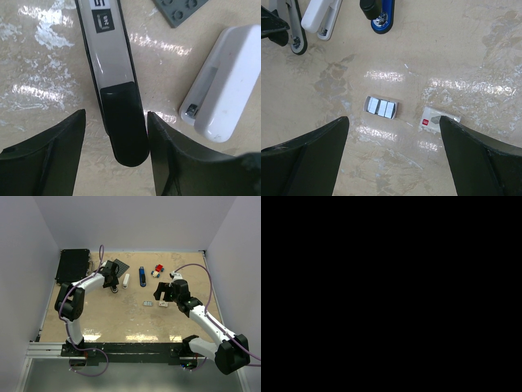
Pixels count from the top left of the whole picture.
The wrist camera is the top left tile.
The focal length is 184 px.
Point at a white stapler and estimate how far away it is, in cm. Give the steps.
Location: (229, 80)
Opposite edges: (199, 134), (254, 24)
Size in the image = √((254 - 199)² + (134 - 24)²) = 123 px
Real size ≈ 10.0 cm
Depth = focal length × real size / size in the image = 184 × 10.0 / 123 = 15.0 cm
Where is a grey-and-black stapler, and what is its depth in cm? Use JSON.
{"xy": [106, 59], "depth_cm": 12.5}
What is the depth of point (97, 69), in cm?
12.6
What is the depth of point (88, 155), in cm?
19.6
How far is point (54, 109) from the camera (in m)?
0.18
